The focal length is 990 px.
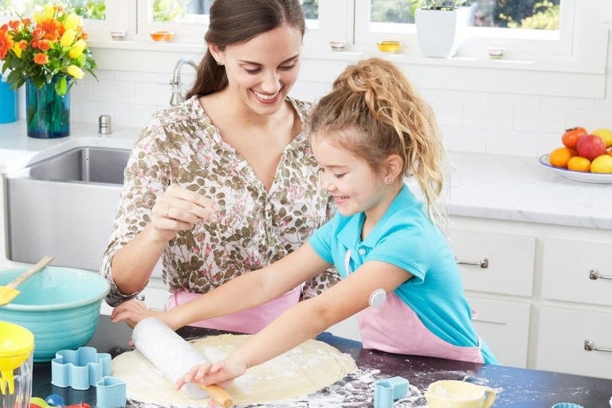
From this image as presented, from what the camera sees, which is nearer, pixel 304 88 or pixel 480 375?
pixel 480 375

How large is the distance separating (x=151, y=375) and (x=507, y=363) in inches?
58.9

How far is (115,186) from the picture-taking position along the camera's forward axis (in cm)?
310

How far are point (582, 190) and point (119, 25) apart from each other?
6.25 feet

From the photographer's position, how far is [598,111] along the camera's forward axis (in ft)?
11.0

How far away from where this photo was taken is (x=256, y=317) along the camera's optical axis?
222 centimetres

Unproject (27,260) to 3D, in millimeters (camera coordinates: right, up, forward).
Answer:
(-926, -189, 3289)

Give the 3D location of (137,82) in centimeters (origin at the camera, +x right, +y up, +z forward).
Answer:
(-65, 47, 384)

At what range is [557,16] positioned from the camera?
11.3 ft

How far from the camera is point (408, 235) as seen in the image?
1.85 meters

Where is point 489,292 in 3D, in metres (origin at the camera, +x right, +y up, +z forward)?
(0.54, -0.26, 2.90)

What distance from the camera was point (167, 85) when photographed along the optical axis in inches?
150

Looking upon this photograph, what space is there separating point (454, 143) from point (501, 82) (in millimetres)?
274

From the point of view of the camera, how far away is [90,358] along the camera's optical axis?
1.75 metres

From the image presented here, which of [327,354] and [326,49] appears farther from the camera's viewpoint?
[326,49]

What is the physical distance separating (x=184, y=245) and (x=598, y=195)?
1339 mm

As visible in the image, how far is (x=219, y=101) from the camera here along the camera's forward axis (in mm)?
2346

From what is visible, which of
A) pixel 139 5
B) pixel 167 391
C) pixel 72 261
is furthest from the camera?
pixel 139 5

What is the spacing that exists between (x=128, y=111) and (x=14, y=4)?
0.70 metres

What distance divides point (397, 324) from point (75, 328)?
606 mm

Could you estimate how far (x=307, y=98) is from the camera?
3.63 metres

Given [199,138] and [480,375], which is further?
[199,138]

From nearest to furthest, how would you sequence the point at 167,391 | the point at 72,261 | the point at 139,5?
the point at 167,391 < the point at 72,261 < the point at 139,5
